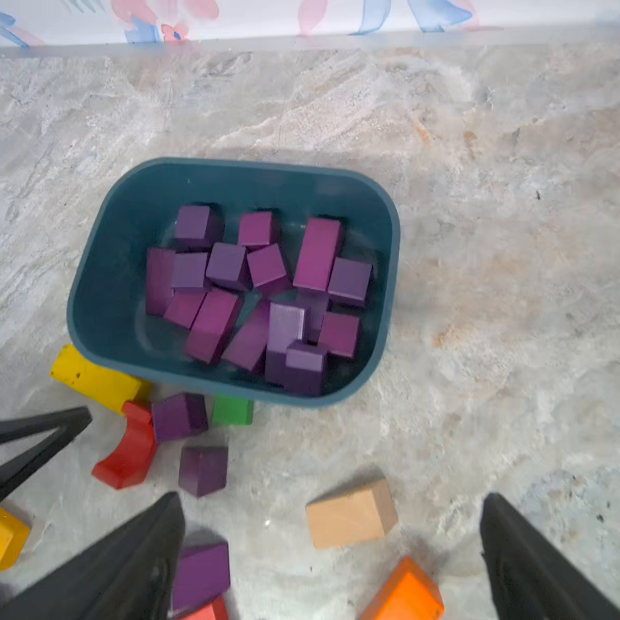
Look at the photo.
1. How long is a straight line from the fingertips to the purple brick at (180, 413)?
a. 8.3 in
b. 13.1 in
a.
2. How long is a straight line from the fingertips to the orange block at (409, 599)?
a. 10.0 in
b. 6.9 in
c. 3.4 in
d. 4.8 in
b.
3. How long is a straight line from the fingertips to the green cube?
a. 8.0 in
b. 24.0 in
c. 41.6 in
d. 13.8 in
a.
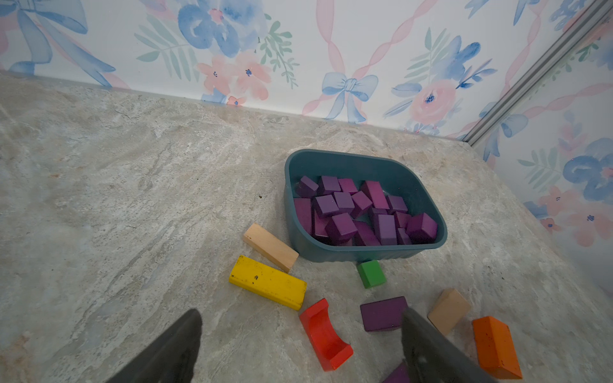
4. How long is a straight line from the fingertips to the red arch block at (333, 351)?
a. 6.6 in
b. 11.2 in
a.
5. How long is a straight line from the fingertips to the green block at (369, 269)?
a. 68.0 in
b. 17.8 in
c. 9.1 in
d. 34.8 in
c.
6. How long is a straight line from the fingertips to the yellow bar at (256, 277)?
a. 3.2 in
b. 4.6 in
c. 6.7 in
c.
